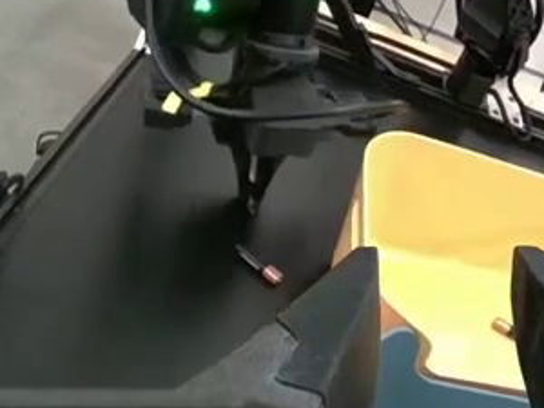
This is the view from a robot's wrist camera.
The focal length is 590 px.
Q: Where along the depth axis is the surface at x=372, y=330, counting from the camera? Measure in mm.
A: 92 mm
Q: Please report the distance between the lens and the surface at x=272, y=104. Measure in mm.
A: 399 mm
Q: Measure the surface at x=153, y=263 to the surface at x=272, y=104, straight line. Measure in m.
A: 0.155 m
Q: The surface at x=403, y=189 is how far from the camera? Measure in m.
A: 0.486 m
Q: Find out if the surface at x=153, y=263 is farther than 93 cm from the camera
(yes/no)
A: no
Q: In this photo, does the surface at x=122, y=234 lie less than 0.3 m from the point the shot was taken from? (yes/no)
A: no
